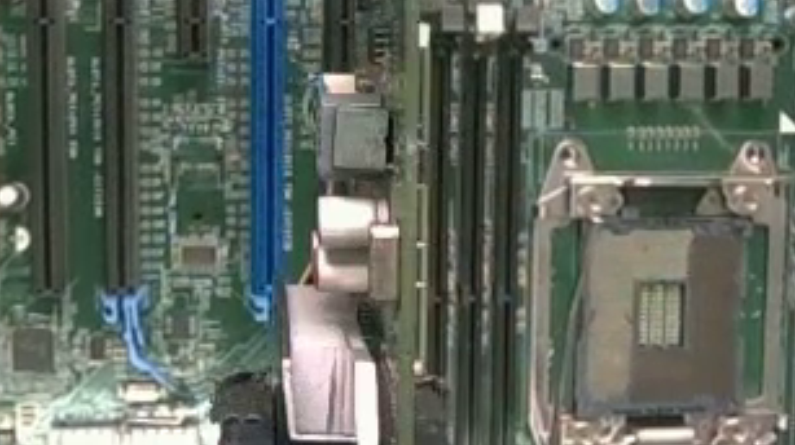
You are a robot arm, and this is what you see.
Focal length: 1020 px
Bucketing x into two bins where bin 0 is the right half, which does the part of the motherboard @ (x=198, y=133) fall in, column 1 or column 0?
Column 1
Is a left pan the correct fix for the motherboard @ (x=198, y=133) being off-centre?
Yes
